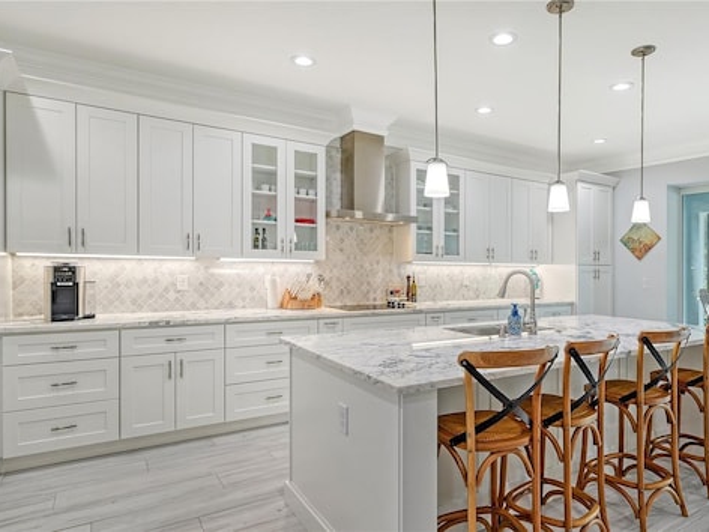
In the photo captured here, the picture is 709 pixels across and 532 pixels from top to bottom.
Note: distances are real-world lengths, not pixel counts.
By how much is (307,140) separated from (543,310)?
3.25m

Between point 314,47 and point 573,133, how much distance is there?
3.11 metres

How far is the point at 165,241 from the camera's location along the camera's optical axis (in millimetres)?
3977

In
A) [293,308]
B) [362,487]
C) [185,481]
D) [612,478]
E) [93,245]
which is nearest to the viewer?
[362,487]

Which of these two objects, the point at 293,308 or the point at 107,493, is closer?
the point at 107,493

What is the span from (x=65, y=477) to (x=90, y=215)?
1735 mm

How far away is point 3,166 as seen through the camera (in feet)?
11.4

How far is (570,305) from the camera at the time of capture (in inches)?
227

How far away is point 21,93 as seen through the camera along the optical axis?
3.51 metres

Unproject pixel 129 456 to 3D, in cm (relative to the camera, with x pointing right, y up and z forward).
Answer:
(-151, -129, 352)

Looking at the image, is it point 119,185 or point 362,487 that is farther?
point 119,185

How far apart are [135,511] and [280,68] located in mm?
2939

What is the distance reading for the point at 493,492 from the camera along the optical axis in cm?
227

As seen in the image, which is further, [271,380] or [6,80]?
[271,380]

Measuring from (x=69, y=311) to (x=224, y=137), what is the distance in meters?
1.73

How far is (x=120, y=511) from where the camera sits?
8.94 feet

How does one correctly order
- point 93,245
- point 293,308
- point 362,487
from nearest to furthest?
point 362,487
point 93,245
point 293,308

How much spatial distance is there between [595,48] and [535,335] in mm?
1927

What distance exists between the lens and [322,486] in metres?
2.37

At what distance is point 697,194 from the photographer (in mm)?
5449

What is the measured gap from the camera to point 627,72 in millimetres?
3430

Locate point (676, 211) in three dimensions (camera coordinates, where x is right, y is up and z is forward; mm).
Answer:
(3882, 662, 5569)

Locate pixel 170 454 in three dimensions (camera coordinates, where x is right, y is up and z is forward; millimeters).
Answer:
(-1252, -1298, 3532)
